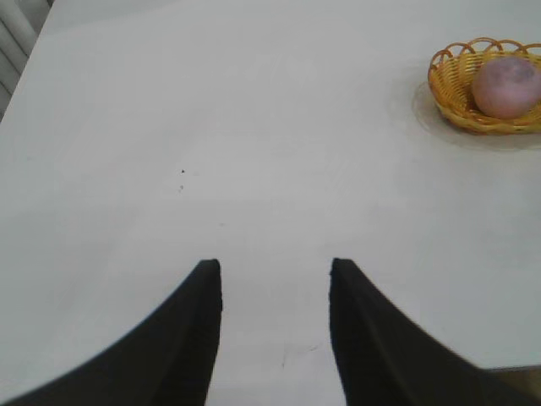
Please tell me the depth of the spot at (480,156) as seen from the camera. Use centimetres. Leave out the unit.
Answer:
42.9
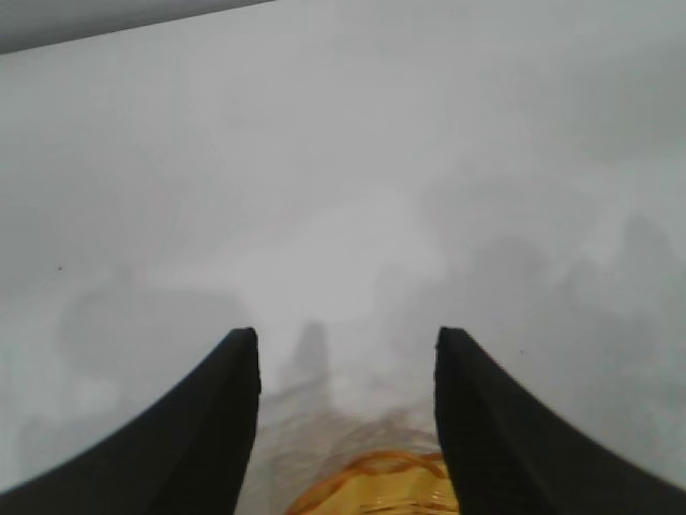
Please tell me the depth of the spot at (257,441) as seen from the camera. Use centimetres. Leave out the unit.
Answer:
24.8
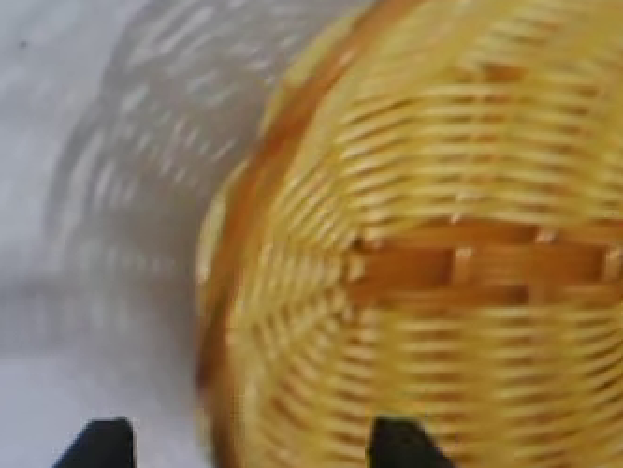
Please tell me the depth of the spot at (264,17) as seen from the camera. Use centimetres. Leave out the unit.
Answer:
17.0
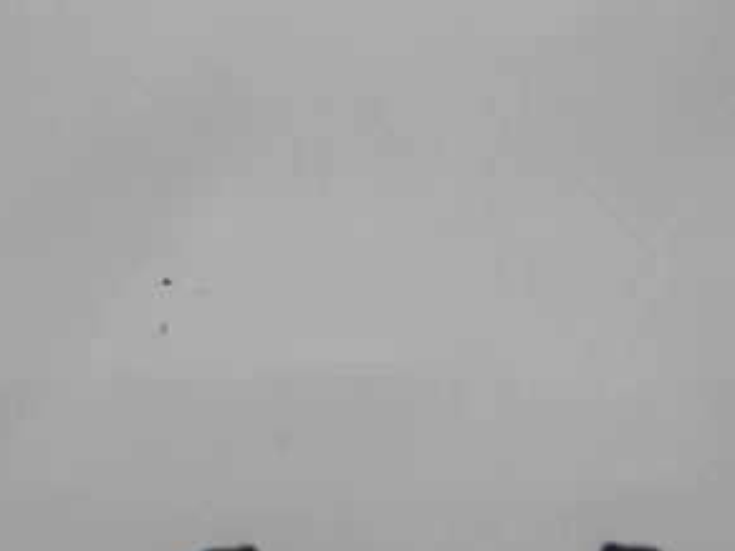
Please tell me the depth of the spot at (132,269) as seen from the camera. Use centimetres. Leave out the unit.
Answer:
42.5
